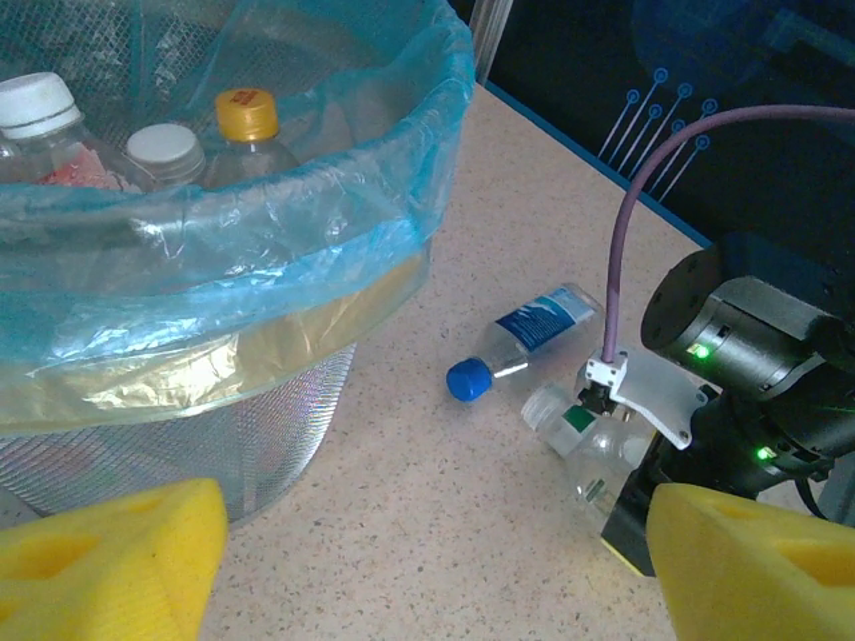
With the camera as the reference point, is the white cap at (36,103) farther or closer than the blue-capped bottle?
1. closer
2. farther
=> 1.
Does the blue-capped bottle appear to the left or to the right of the white cap at (36,103) in the frame?
1. right
2. left
=> 1.
Toward the blue-capped bottle in the image: is the white cap at (36,103) moved up or down?
1. up
2. down
=> 2.
